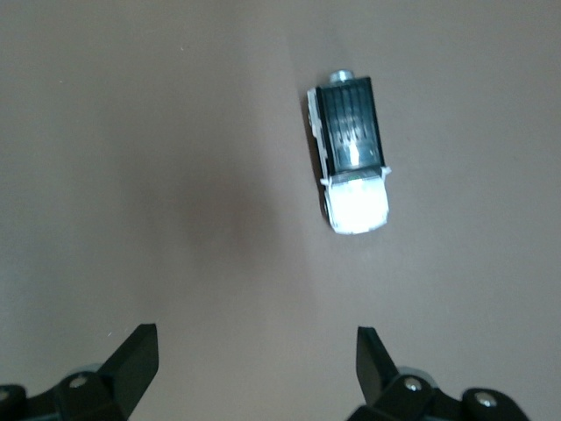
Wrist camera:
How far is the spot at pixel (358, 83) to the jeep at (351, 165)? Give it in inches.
2.4 inches
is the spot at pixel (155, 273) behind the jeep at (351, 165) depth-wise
yep
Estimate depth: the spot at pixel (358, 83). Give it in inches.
10.0 inches
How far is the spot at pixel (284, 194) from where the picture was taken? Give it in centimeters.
31.2 centimeters
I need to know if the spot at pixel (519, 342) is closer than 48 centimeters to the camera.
yep
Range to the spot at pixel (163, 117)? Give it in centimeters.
30.6 centimeters
